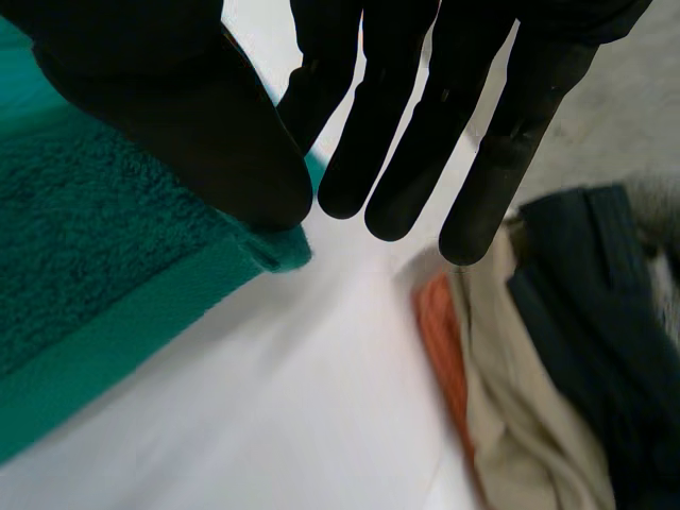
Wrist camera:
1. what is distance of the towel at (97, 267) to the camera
6.4 in
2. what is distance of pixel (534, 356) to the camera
9.1 in
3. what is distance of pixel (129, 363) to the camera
6.3 in
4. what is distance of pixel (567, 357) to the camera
8.8 in
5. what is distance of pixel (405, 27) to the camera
4.6 in
